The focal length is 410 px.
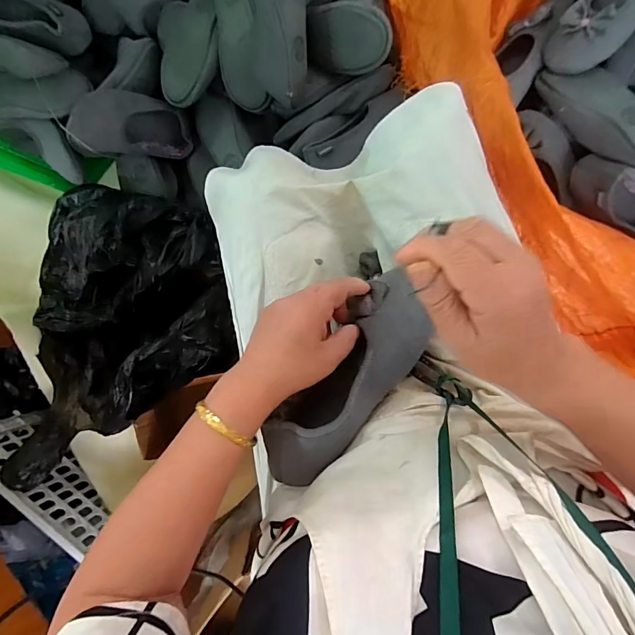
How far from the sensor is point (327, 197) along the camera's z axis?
18.97 inches

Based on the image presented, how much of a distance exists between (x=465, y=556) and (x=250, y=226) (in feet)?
1.151

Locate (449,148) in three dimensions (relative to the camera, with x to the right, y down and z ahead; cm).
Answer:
(13.6, -17.5, 42.6)

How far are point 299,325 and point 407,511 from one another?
0.515 feet

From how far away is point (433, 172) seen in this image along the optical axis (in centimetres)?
42.6

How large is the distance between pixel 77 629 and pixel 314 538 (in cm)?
15.9

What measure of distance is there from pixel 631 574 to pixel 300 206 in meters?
0.389

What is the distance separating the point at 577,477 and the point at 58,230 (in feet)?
2.898

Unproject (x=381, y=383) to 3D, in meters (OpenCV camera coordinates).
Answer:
(0.060, 0.062, 0.385)

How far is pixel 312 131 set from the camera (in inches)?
28.89

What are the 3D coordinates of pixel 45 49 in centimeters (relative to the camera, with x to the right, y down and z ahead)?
(-43.7, -43.0, 65.5)

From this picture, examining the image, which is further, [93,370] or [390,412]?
[93,370]

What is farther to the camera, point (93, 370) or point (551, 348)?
point (93, 370)

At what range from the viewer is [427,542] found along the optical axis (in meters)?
0.233

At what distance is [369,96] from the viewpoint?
0.714m

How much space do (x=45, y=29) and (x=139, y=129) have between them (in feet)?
0.608

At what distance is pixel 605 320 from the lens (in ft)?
2.296

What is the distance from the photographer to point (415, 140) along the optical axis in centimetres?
42.7

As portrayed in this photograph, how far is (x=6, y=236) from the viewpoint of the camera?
39.22 inches

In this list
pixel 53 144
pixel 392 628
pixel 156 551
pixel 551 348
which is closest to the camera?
pixel 392 628

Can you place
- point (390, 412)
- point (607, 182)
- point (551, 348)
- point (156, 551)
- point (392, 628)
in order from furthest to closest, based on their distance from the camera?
point (607, 182)
point (390, 412)
point (156, 551)
point (551, 348)
point (392, 628)

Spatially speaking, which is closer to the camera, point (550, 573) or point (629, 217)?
point (550, 573)

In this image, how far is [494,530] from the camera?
23.3 cm
